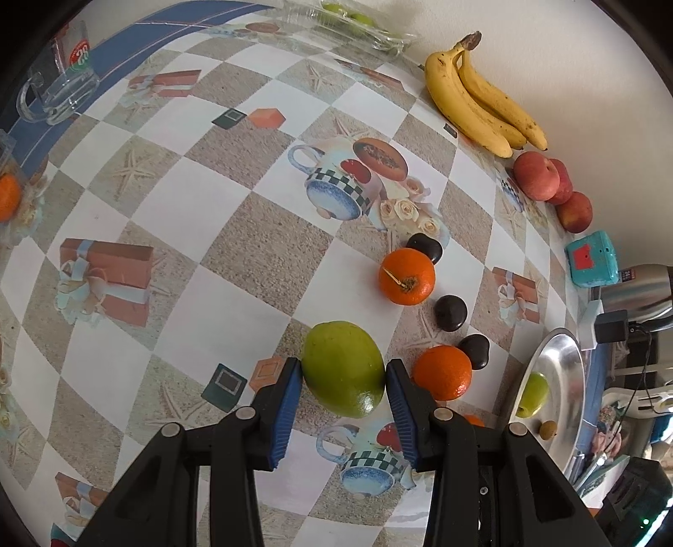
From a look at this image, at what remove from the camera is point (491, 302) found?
0.214 metres

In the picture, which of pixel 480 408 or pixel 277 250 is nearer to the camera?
pixel 277 250

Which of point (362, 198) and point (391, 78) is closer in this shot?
point (362, 198)

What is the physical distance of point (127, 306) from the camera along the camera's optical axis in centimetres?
12.0

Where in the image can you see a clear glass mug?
[59,91]

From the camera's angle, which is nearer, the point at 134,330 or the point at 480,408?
the point at 134,330

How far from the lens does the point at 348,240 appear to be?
177 mm

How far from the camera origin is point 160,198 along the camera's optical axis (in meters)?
0.137

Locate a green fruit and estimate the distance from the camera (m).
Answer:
(343, 373), 0.105 m

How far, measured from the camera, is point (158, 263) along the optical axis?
0.432 feet

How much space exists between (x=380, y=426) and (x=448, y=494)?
0.407ft

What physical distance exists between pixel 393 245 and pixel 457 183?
11.5 cm

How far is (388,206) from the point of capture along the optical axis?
192mm

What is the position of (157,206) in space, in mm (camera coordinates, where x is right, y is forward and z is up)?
(-124, 135, 61)

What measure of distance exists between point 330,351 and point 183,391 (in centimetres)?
9.6

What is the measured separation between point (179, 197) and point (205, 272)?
0.193 feet

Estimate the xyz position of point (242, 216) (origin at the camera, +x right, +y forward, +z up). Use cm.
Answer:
(-6.4, 15.5, 5.2)

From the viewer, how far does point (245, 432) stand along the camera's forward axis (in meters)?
0.067

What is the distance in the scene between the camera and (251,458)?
0.203ft
